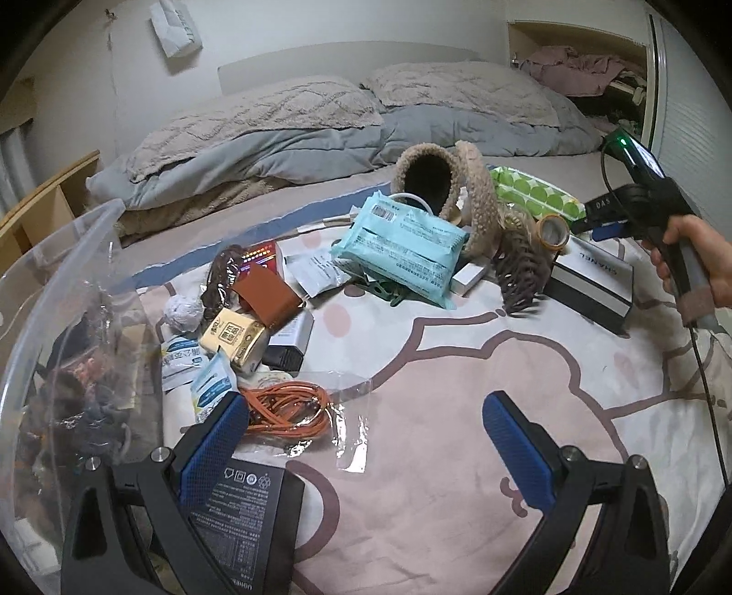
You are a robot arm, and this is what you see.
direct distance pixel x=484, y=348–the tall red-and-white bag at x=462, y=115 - Not in the image.
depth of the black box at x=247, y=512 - 135 mm.
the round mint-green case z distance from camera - Not visible.
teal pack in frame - True.
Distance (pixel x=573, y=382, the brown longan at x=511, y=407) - Not in view.
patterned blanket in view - True.
